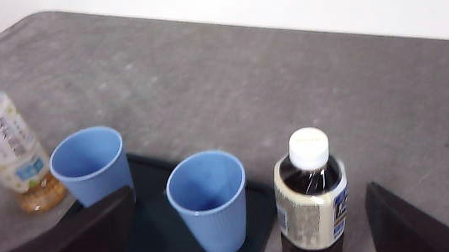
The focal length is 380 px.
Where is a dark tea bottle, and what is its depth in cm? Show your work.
Position in the image: (312, 212)
Opposite edges: (277, 214), (346, 207)
Apparent size = sqrt((346 - 277)^2 + (214 - 207)^2) = 69 px
Real size: about 6.0 cm
Distance from the camera = focal length * real size / apparent size = 380 * 6.0 / 69 = 33.0 cm
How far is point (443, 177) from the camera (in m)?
0.495
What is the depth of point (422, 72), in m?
0.656
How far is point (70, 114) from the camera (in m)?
0.671
